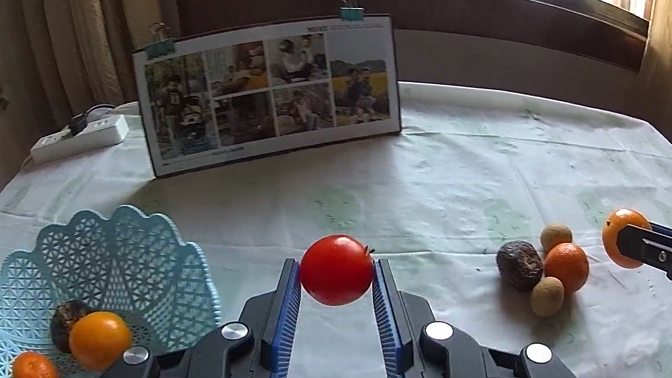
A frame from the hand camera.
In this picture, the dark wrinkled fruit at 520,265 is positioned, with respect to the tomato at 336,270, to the right.
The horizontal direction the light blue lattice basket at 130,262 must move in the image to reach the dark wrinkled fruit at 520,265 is right.
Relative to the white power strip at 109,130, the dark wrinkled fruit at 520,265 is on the right in the image.
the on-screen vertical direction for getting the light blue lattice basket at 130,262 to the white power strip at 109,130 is up
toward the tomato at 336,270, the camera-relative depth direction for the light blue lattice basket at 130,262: closer
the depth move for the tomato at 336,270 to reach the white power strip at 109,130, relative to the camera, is farther
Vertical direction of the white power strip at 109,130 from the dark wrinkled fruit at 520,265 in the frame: up
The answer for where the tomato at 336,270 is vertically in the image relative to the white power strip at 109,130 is down.
